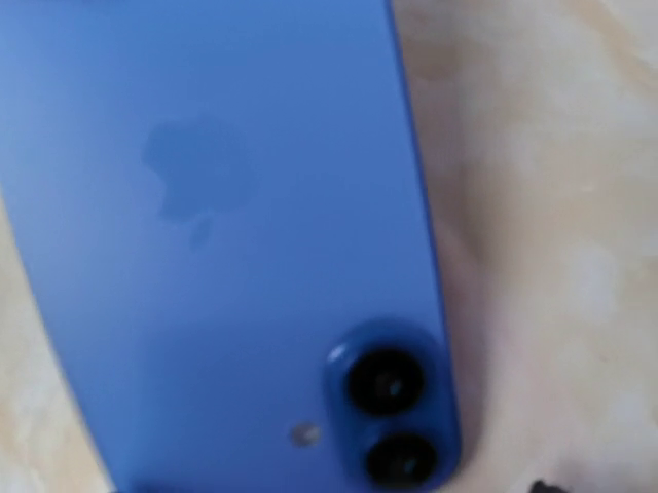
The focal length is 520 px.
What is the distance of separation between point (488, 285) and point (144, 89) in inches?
3.16

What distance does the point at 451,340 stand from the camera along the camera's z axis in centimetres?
11.1

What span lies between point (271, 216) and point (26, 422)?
98 mm

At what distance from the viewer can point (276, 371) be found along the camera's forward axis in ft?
0.300

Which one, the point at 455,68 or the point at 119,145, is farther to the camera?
the point at 455,68

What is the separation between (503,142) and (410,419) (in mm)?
68

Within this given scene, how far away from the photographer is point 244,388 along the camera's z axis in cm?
9.1

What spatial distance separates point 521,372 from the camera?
4.20 inches

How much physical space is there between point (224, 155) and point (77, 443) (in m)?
0.089

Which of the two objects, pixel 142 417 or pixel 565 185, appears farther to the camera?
pixel 565 185

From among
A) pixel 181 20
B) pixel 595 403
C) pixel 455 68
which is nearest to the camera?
pixel 181 20

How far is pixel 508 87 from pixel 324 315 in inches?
2.95

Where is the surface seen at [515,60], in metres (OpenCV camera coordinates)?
(0.048, -0.047, 0.123)

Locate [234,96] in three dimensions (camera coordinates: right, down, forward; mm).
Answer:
(-14, -24, 82)

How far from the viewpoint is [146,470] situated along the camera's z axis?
0.093 metres

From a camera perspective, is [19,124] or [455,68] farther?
[455,68]

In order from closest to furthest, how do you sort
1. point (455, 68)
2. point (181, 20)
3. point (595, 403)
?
point (181, 20)
point (595, 403)
point (455, 68)

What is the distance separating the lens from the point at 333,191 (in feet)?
0.285

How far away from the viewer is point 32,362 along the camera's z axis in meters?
0.131

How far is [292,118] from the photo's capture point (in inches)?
3.31

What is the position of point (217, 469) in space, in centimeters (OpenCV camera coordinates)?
(-2.0, 4.2, 9.3)

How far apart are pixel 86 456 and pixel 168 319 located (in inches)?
2.46

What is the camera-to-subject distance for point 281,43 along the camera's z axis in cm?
8.1
